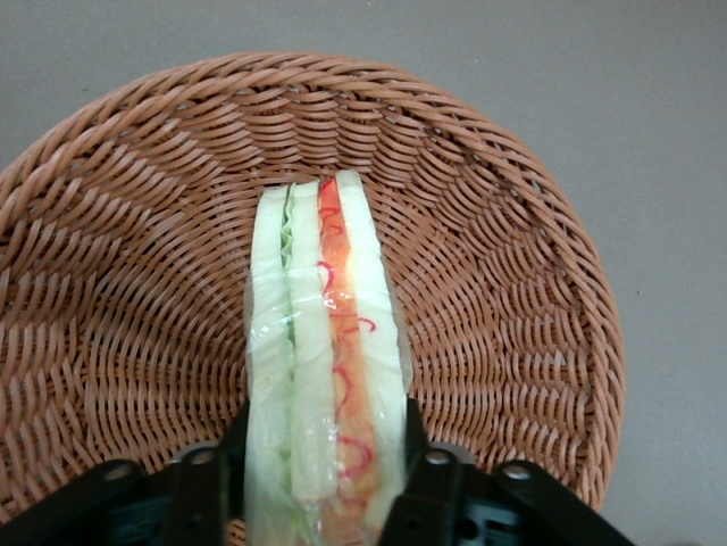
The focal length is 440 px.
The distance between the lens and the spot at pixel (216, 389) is 222 millimeters.
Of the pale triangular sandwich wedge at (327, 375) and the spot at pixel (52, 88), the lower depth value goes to the pale triangular sandwich wedge at (327, 375).
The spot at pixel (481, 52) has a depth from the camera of 242 millimeters.
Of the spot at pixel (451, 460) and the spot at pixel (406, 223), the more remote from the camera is the spot at pixel (406, 223).
